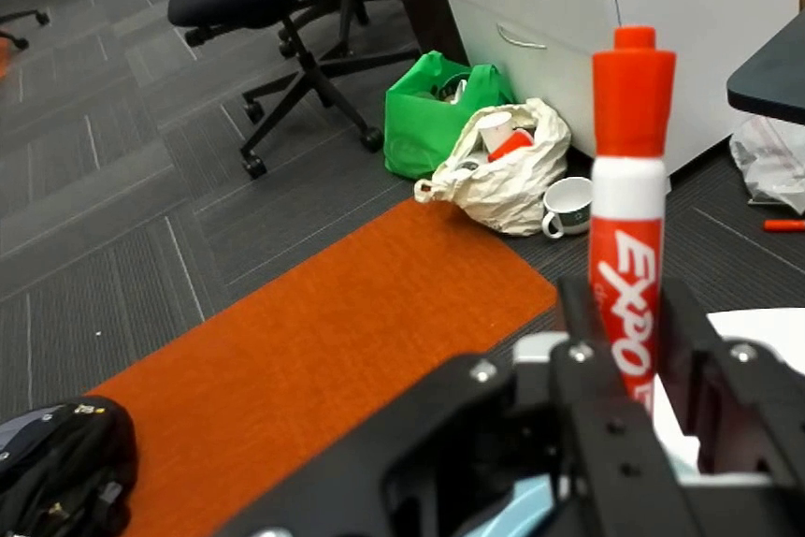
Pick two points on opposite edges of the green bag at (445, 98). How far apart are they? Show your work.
Real size: about 33.9 cm
Edge pixels: (383, 151), (484, 65)
Apparent size = sqrt((484 - 383)^2 + (151 - 65)^2) = 133 px
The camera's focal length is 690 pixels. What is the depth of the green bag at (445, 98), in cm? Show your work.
Distance = focal length * real size / apparent size = 690 * 33.9 / 133 = 175.9 cm
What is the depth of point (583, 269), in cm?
137.7
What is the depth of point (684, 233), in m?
1.374
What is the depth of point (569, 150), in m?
1.626
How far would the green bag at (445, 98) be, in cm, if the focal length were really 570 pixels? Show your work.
Distance = focal length * real size / apparent size = 570 * 33.9 / 133 = 145.3 cm
